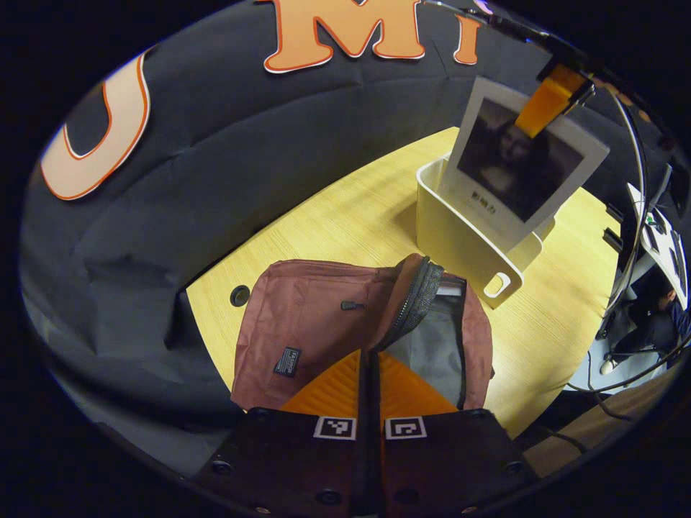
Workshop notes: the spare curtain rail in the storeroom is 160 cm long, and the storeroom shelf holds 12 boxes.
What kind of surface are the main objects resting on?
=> A light wooden tabletop
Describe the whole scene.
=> A fisheye view shows a wooden-topped table with a reddish-brown backpack and a pale open bin on it. At the upper right, an orange-fingered gripper holds a white-bordered picture of a long-haired figure over the bin, while another gripper with orange fingers reaches in from the bottom. Dark fabric with large orange-edged letters hangs behind the table.
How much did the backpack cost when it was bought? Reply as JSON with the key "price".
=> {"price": "can't tell from the photo"}
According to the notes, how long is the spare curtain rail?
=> The spare curtain rail is 160 cm long.
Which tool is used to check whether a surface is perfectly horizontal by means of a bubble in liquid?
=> A spirit level is used to check whether a surface is horizontal.
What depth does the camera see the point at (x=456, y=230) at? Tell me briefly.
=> Approximately 28.7 cm.
